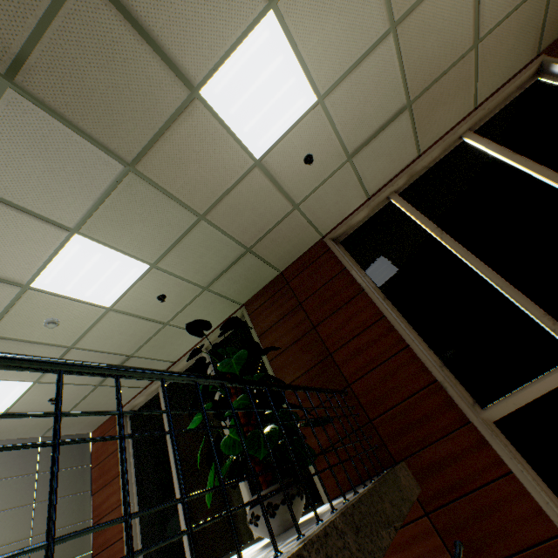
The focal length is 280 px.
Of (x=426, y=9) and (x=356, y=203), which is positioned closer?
(x=426, y=9)

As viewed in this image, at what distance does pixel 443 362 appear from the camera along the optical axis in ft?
11.6

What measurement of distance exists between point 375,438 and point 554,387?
6.45 feet

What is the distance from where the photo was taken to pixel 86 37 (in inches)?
84.2

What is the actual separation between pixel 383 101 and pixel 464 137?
176 centimetres

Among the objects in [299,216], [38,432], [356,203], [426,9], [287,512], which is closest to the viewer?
[287,512]

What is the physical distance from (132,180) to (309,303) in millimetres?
3048

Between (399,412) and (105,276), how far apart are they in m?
4.16

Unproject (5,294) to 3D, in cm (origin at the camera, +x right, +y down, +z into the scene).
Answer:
(-325, 18, 332)

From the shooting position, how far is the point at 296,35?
2682mm

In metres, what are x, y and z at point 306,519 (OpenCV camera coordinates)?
(0.28, 2.41, 2.79)

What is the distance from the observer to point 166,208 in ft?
11.1

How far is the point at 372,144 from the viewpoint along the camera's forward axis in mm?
3980

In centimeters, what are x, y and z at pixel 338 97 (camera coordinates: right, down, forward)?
(70, -214, 329)

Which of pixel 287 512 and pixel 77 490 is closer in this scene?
pixel 287 512

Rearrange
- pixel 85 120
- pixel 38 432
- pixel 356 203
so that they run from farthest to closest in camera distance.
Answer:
pixel 38 432 → pixel 356 203 → pixel 85 120

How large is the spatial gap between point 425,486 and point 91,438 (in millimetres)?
3499

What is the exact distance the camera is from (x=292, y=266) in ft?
16.8

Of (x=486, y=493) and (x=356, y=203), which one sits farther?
(x=356, y=203)

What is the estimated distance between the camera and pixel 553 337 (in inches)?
121

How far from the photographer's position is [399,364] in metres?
3.63

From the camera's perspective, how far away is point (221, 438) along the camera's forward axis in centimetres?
360

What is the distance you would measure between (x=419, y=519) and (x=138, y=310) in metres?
4.50
